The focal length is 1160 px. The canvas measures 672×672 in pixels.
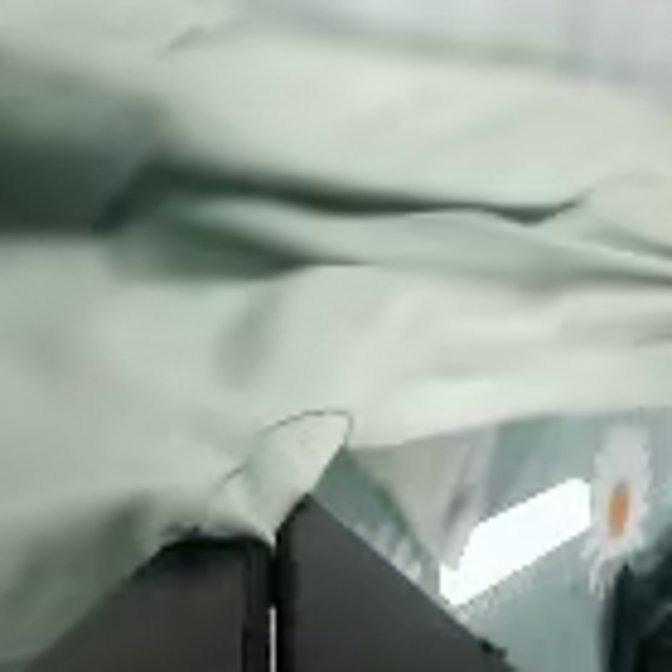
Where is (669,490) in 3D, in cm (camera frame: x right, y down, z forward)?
(24.3, 11.3, 85.6)

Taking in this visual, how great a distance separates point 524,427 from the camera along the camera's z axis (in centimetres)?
65.6

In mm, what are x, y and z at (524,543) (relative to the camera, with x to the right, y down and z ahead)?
(107, 119, 666)

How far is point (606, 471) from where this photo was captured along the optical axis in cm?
75.9

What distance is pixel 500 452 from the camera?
636 millimetres

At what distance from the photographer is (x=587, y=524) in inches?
29.08

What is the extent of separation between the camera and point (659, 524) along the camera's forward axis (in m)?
0.84

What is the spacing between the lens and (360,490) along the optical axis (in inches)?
20.69

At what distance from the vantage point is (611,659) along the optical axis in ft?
2.56

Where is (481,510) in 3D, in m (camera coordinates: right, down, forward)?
(0.077, 0.093, 0.623)

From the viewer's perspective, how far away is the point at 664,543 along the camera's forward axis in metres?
0.85

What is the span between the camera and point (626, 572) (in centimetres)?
79.5
